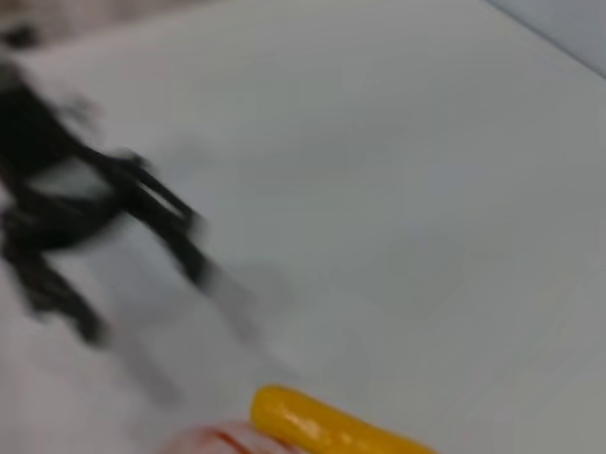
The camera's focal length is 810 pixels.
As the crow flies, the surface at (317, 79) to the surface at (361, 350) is 13.1 in.
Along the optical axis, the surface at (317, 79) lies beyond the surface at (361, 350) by 10.2 in.
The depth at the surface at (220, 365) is 19.1 in.
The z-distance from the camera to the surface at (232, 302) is 20.8 in.
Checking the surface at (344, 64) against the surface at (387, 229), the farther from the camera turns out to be the surface at (344, 64).
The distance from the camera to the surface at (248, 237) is 22.8 in.
